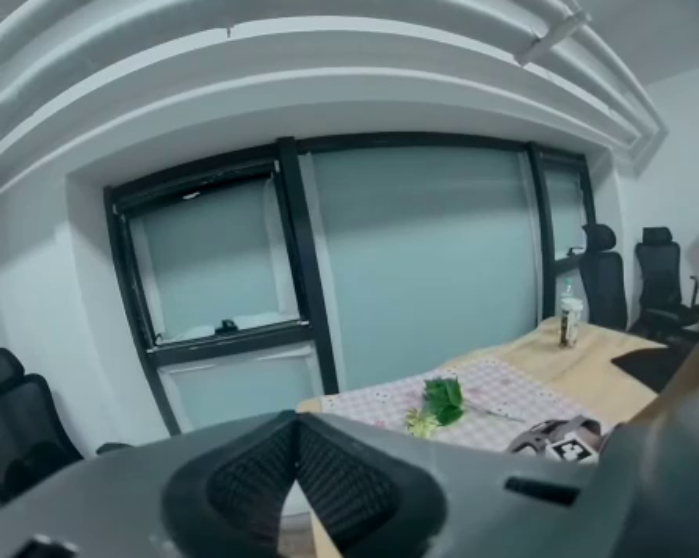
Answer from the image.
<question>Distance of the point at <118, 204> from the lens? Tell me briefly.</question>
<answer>I'd estimate 0.76 m.</answer>
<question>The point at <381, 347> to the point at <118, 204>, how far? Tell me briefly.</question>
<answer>Best guess: 1.52 m.</answer>
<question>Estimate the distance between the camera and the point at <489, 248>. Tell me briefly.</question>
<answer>That's 1.40 m.</answer>
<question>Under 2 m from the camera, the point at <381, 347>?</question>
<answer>yes</answer>
